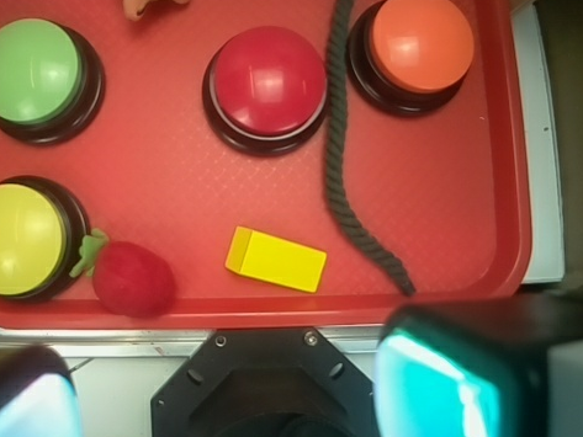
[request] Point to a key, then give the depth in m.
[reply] no key in this image
[request] Can you see the tray? Yes or no?
[reply] yes
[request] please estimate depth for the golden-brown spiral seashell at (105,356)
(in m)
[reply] not in frame
[request] I'd like the distance from the camera to the button at (422,41). (in m)
[reply] 0.277
[request] Give me the direct distance from pixel (451,76) to pixel (383,15). (in m)
[reply] 0.061
[request] Does pixel (171,218) sit beyond the 0.19 m mark from the camera? Yes or no?
[reply] yes
